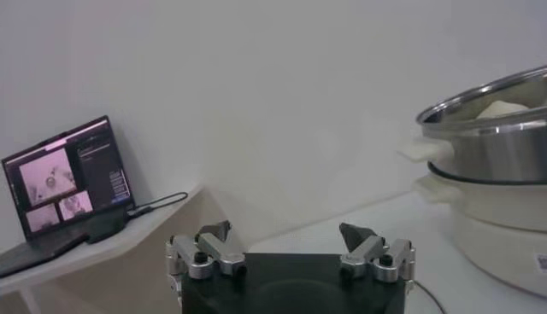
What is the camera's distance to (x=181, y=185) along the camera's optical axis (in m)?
0.773

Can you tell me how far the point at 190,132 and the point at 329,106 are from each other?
368 mm

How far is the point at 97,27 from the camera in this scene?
0.729m

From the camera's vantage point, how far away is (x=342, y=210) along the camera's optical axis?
730 mm

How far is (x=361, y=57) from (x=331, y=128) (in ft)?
0.589

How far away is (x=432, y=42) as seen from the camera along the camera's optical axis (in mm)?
637

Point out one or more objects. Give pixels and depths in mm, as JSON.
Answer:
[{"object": "steamer", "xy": [496, 145], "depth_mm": 288}]

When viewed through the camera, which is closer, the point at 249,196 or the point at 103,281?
the point at 249,196

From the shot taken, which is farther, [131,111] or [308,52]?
[131,111]

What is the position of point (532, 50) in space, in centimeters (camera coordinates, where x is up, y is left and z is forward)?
(23.7, -56.9, 61.5)

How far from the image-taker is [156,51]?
28.32 inches

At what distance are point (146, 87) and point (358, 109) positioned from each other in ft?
1.803

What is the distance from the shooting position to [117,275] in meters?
0.839

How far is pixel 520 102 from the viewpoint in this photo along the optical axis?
435mm

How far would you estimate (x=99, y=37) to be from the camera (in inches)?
28.86

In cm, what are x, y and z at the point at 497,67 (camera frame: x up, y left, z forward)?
(20.4, -50.4, 62.9)

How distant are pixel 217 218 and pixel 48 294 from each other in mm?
630

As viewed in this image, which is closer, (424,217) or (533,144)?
(533,144)
